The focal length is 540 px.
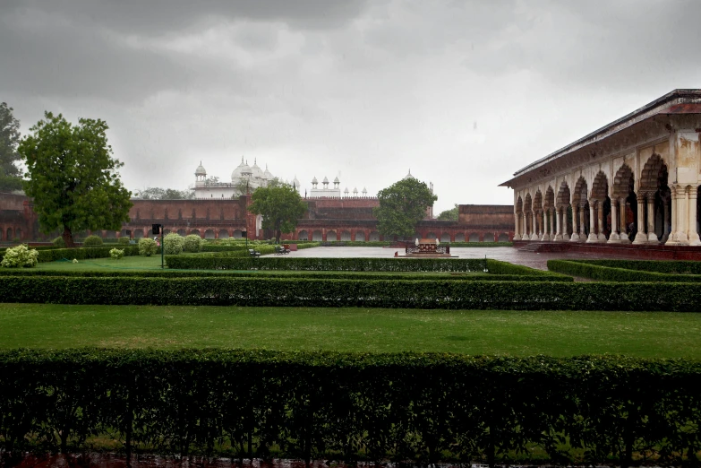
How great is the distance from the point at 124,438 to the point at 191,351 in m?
0.90

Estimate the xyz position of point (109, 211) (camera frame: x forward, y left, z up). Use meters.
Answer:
(29.89, 13.42, 1.27)

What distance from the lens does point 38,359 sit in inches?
149

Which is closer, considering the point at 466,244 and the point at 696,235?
the point at 696,235

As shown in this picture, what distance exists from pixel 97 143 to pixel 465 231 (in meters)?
37.0

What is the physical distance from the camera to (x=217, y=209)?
59000mm

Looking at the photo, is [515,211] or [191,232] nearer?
[515,211]

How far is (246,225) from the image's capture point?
5631 cm

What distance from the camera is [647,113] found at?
18.9 metres

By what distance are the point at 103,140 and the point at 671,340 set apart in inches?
1203

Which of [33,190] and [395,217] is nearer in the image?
[33,190]

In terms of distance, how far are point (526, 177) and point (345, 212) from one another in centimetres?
3287

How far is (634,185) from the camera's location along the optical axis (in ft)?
73.8

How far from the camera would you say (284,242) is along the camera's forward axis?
43.2 m

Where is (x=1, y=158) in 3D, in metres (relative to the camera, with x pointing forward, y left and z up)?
(61.44, 40.00, 8.67)

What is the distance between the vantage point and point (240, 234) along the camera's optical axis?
189 ft

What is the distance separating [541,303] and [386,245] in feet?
130

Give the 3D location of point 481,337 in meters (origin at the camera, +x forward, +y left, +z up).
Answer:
(7.43, -1.81, -1.43)

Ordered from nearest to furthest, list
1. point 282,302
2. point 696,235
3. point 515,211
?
point 282,302
point 696,235
point 515,211

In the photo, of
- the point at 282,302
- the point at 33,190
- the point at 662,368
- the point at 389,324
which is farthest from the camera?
the point at 33,190

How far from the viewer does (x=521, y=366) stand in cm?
361

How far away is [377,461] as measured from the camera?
3.68 metres

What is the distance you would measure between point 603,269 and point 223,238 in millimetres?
47901
